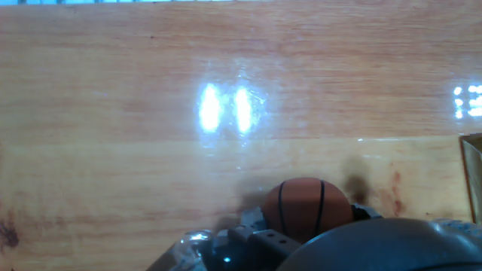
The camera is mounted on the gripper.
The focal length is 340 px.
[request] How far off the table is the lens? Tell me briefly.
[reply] The camera is 0.393 m above the table.
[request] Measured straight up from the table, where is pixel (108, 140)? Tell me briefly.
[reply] Relative to the table, the height of pixel (108, 140) is 0.000 m.
